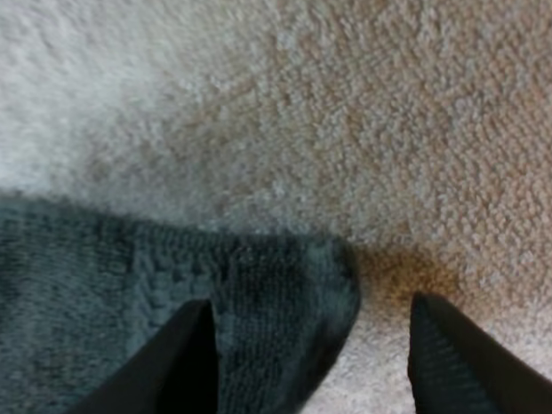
Let me know the depth of the spot at (256, 60). Roughly is fine. 13 cm
Along the optical axis, what's the offset from the spot at (471, 343) to the spot at (69, 217)? Roughly is fine. 6 cm
Kindly provide the distance between the spot at (236, 47) and the spot at (535, 220). Roughly is fine. 9 cm
Depth to the spot at (535, 220), please. Roughly is fine. 13 cm
What's the distance to the spot at (236, 47) from the camera position? Roughly is fine. 13 cm
What distance separates the spot at (522, 210) from the camera? Roughly is fine. 13 cm
